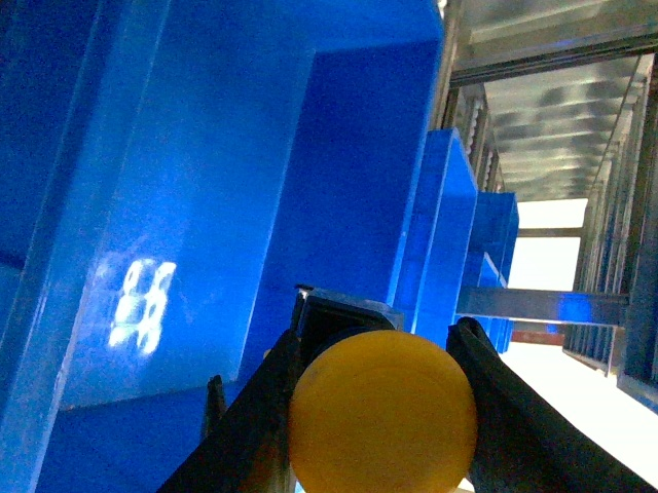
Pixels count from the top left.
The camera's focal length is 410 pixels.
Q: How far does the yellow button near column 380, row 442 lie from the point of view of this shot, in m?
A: The yellow button near column 380, row 442 sits about 0.075 m away.
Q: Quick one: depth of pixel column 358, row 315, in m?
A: Close to 0.125 m.
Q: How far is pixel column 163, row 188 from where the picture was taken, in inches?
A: About 14.2 in from the camera.
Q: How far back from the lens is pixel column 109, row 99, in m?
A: Around 0.142 m.
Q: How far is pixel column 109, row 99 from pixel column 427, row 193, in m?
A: It comes to 0.532 m.
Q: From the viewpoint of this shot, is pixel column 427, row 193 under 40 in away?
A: yes
